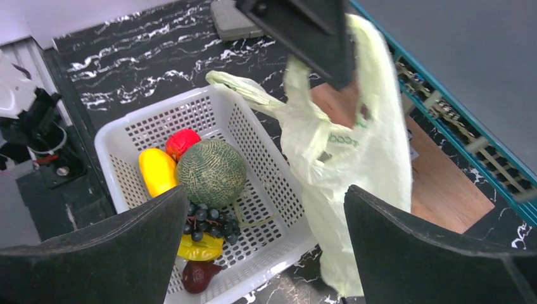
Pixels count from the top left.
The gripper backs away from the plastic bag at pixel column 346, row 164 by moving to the left.
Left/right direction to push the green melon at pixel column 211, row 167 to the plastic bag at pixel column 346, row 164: right.
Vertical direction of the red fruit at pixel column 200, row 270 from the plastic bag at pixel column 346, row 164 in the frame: down
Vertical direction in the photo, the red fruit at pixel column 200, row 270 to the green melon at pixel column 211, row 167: up.
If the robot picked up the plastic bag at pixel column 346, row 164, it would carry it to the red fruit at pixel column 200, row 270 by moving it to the left in the frame.
